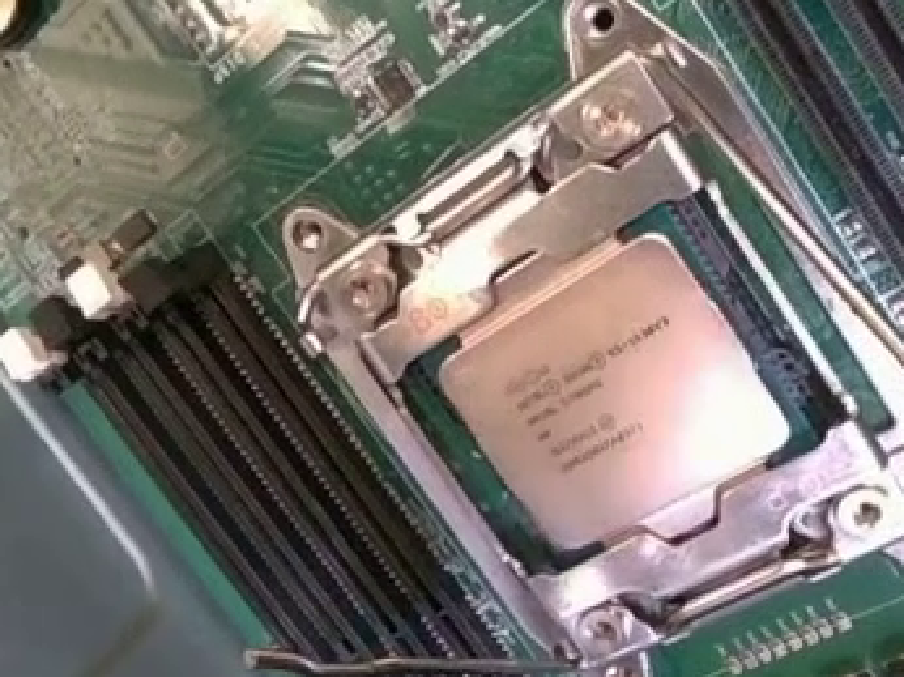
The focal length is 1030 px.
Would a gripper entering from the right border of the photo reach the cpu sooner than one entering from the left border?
yes
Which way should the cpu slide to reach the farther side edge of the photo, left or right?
left
